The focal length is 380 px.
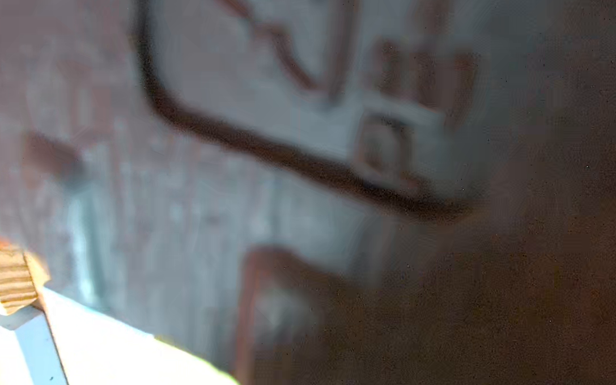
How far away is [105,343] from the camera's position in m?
0.17

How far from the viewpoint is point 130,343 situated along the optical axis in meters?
0.16

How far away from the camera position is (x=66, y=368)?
20.2 cm

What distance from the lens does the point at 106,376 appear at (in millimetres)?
183

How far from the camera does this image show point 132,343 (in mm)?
163
